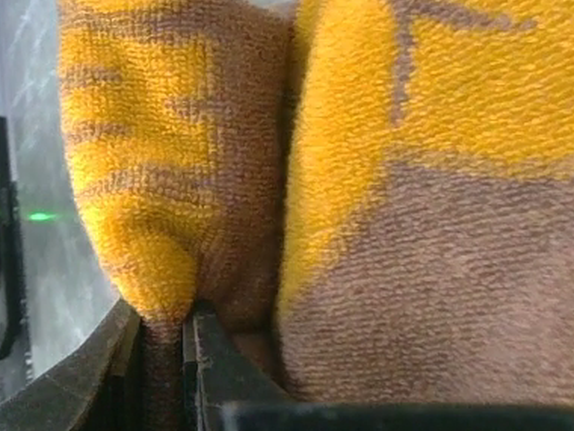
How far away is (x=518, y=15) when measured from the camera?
0.331 ft

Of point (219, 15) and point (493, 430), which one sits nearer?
point (493, 430)

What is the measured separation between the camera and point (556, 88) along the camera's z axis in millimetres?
98

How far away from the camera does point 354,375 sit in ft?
0.401

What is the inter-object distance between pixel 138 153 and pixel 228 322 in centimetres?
4.0

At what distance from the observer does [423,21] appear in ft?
0.366

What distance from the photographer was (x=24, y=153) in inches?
18.01

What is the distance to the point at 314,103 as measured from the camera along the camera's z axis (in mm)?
130

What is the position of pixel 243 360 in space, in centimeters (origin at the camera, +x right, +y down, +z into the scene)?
(-0.7, 2.2, 10.0)

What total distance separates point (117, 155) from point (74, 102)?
17mm

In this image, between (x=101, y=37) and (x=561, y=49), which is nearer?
(x=561, y=49)

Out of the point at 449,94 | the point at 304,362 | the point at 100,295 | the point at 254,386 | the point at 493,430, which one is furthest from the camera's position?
the point at 100,295

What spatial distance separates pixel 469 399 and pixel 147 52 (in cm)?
8.9

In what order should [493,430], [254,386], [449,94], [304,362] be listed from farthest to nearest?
[304,362] → [449,94] → [254,386] → [493,430]

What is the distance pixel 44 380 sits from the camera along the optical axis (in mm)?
88

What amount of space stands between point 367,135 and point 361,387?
0.149 feet

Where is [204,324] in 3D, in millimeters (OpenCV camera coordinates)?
(-15, 19, 116)

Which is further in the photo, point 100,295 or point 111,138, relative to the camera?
point 100,295

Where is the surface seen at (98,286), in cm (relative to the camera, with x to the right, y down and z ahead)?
(-9.0, 3.4, 30.2)

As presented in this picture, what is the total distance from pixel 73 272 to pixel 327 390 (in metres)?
0.244

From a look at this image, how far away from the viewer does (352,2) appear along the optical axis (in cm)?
12.3

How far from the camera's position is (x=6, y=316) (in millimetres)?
416

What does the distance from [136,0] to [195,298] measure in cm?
6.3
